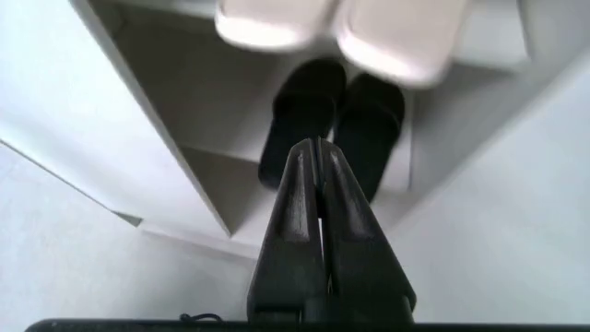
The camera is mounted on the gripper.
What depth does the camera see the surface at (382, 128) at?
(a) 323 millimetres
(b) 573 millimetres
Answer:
a
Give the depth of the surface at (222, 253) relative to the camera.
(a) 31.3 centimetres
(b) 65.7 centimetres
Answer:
b
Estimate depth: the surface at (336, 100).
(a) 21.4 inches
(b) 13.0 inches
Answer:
b
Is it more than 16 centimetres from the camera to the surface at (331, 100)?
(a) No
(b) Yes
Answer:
b
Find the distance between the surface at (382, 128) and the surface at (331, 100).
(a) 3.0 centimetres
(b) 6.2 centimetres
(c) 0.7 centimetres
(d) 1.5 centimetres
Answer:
b
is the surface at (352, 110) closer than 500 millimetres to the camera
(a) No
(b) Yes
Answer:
b
